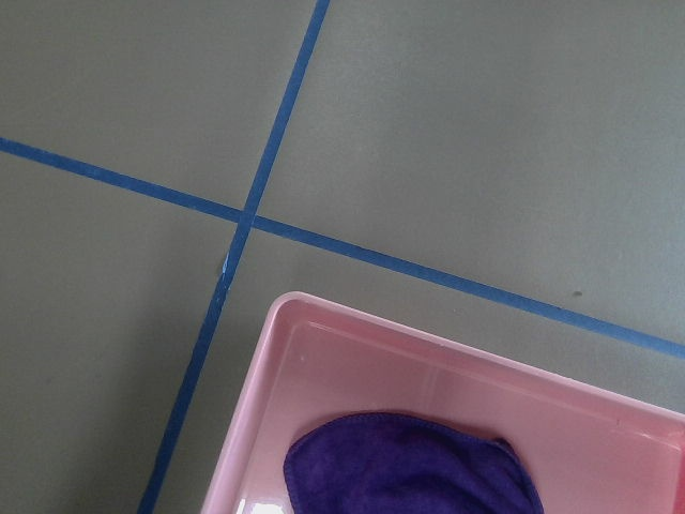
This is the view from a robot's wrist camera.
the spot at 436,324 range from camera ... 37.3 cm.
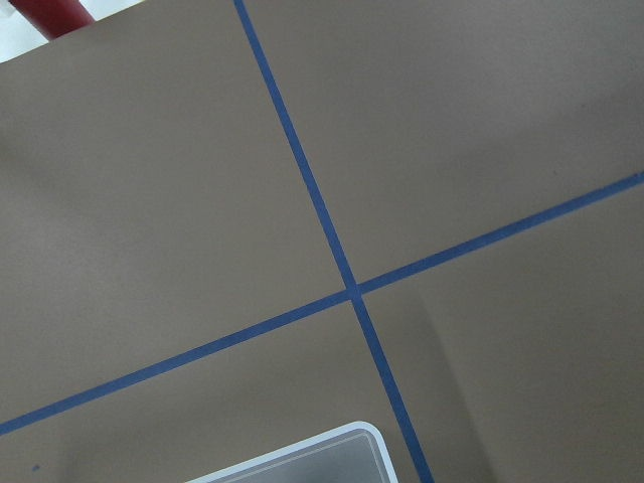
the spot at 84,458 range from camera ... 40.2 cm.
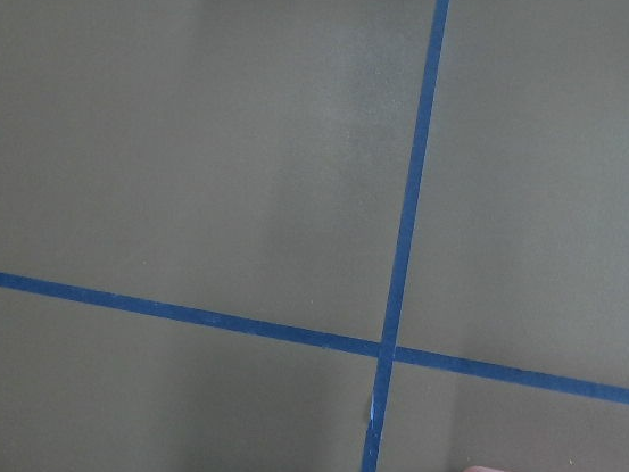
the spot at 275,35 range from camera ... 41.0 cm.
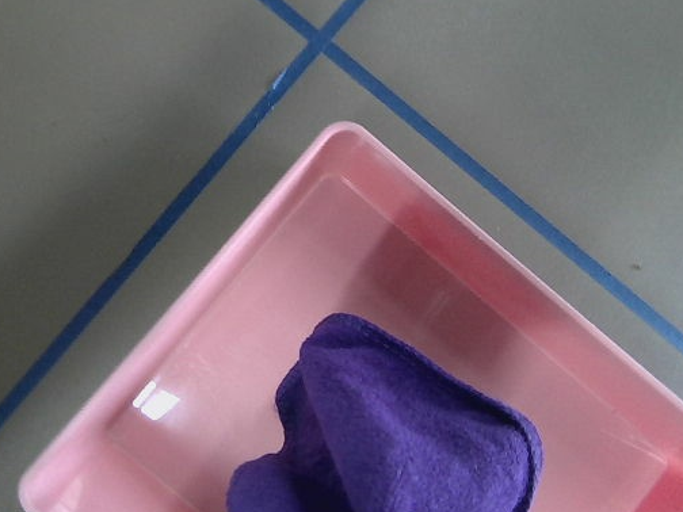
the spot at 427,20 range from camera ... 41.5 cm.
